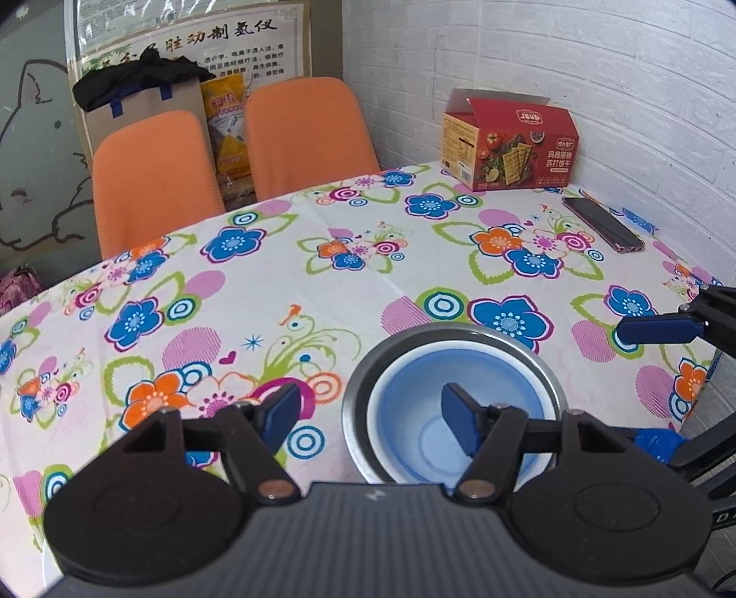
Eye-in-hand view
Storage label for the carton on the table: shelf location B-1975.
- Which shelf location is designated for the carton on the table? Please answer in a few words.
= Shelf location B-1975
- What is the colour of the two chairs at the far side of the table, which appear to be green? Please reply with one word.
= Orange
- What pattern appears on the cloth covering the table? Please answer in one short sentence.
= The cloth bears a colourful pattern of flowers, leaves and concentric circles on a white background.
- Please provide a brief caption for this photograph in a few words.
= Robot gripper above a tabletop bowl
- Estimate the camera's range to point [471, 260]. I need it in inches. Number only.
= 15.1
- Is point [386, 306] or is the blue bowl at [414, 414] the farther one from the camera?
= point [386, 306]
